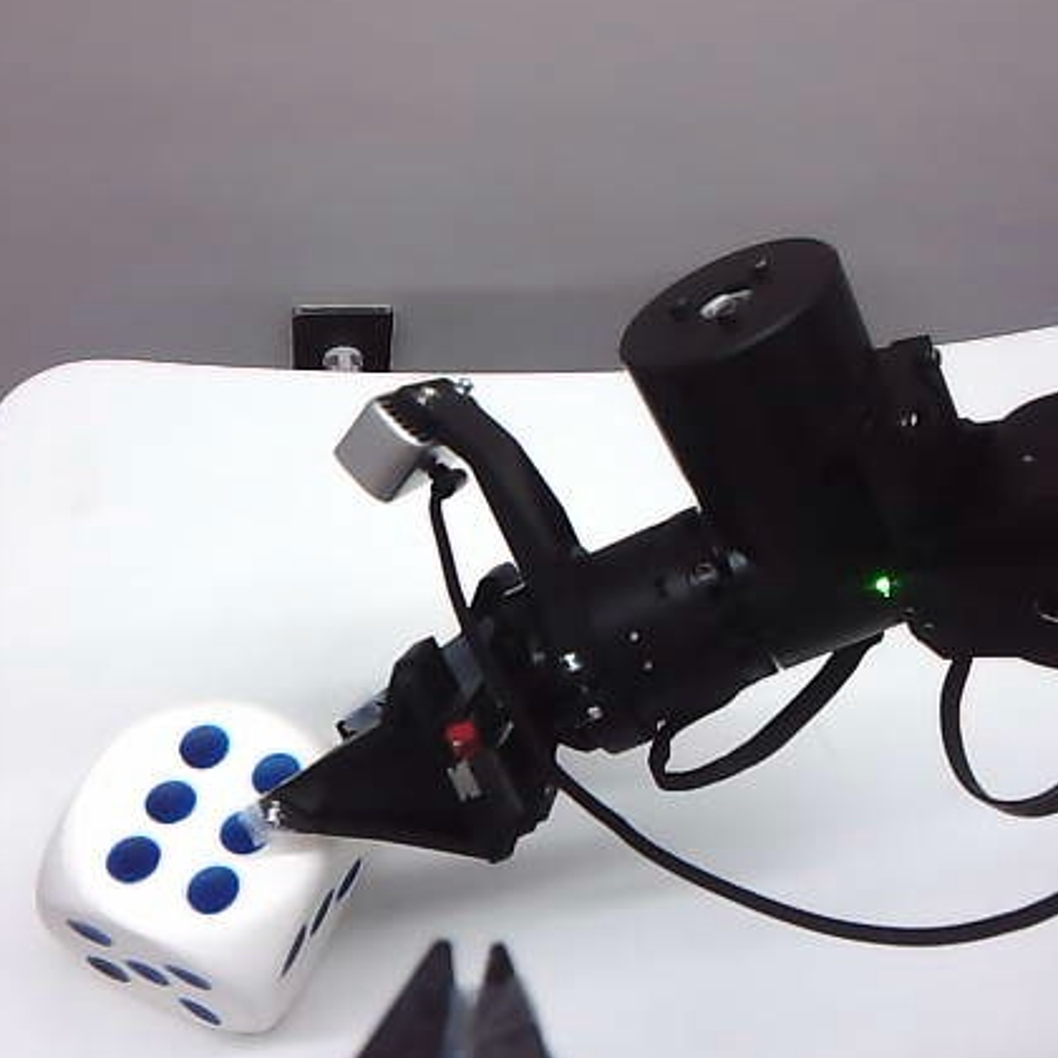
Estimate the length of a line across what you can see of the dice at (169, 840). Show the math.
Actual size ≈ 9.3 cm
Opposite edges: (75, 795), (336, 921)
Size in the image = √((336 − 75)² + (921 − 795)²) = 290 px
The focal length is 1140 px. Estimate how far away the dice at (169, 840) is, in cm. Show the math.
Depth = focal length × actual size / size in the image = 1140 × 9.3 / 290 = 36.6 cm
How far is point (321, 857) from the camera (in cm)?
35.4
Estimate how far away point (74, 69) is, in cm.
77.9
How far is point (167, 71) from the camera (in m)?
0.796
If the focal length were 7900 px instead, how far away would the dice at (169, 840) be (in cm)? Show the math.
Depth = focal length × actual size / size in the image = 7900 × 9.3 / 290 = 253.3 cm
